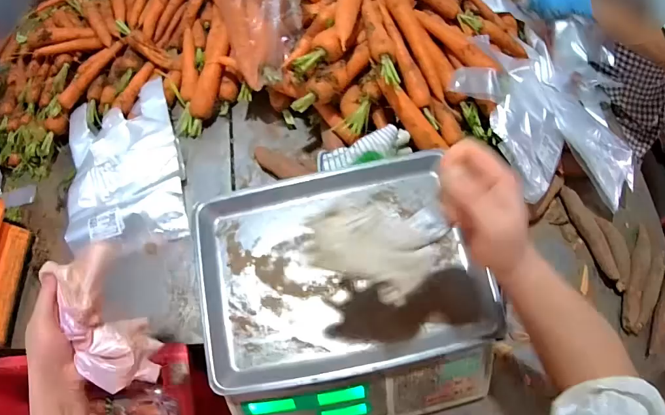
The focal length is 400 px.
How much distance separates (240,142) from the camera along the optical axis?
67.4 centimetres

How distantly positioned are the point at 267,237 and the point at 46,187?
52.2 centimetres

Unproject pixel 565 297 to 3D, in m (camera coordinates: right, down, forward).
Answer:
(0.200, 0.070, 0.292)

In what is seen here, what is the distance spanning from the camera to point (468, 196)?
0.891ft

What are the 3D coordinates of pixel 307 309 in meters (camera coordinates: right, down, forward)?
(-0.027, 0.115, 0.443)

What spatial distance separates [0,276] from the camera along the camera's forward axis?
1.680 ft

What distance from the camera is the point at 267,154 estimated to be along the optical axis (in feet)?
2.14

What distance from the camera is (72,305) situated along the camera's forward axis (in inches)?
11.11

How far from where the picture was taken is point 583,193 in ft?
2.04

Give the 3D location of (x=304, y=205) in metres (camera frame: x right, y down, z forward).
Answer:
(-0.034, -0.002, 0.495)

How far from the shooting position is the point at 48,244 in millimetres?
607

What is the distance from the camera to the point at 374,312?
1.395 feet

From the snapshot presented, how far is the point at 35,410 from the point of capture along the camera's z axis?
242 mm
